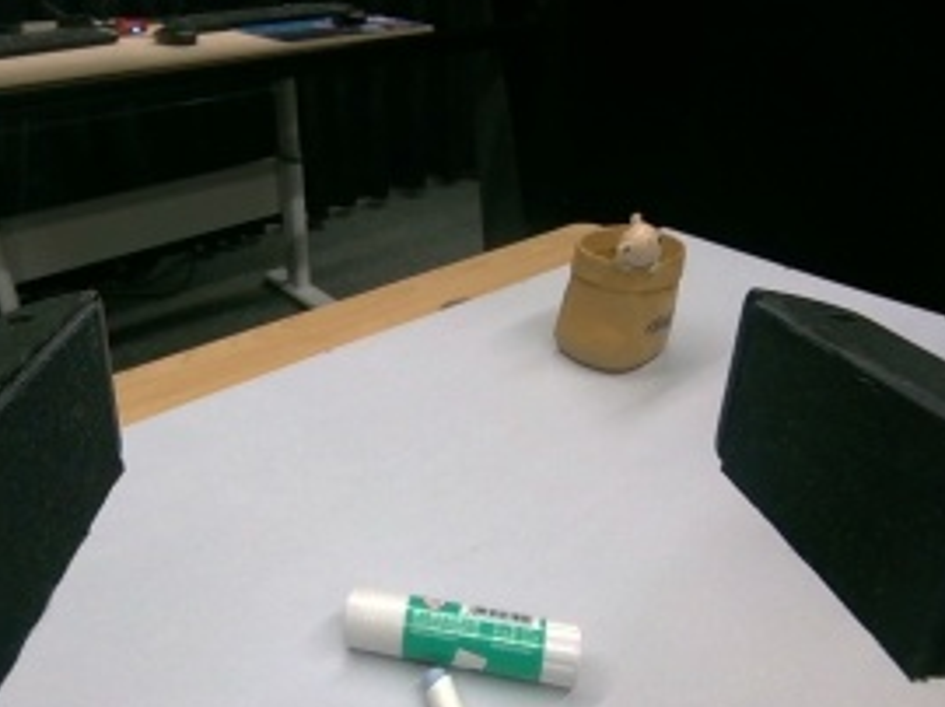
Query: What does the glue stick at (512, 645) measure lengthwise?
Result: 94 mm
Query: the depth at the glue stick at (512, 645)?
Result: 304 mm
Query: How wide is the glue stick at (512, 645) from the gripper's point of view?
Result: 25 mm
